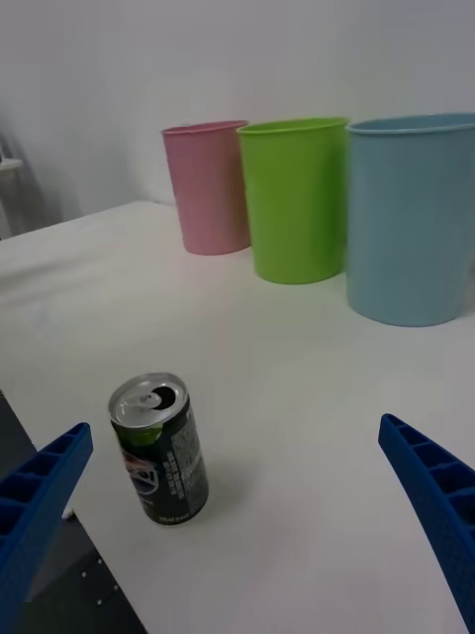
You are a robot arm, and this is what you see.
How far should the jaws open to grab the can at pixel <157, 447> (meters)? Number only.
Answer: 0.052
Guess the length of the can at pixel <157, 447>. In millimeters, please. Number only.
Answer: 112
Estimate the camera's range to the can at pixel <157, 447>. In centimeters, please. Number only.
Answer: 24.1
